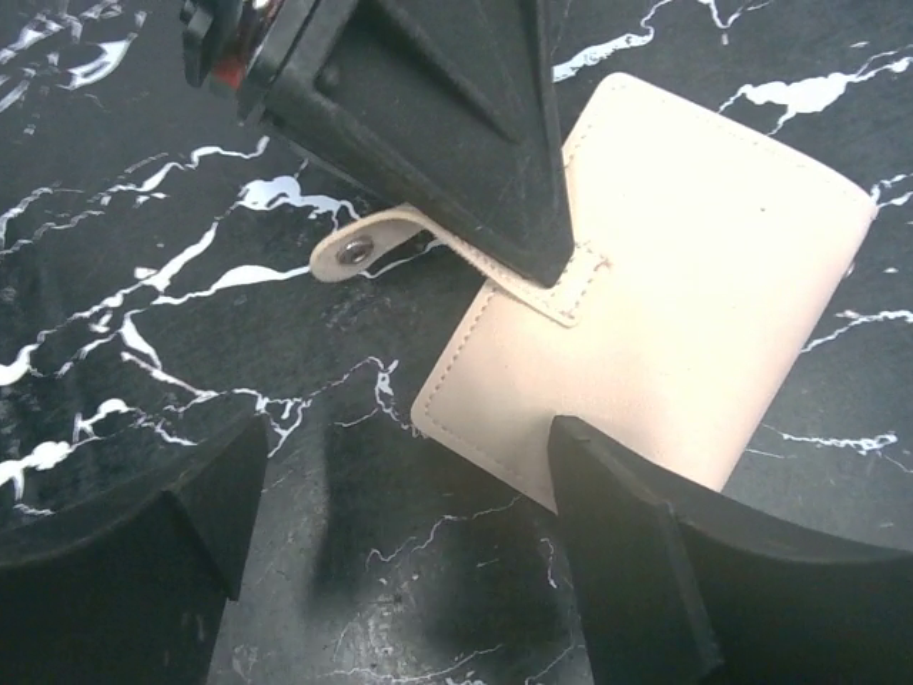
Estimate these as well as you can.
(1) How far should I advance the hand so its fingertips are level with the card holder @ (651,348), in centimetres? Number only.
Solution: 1.4
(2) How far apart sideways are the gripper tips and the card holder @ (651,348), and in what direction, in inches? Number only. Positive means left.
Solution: -2.6
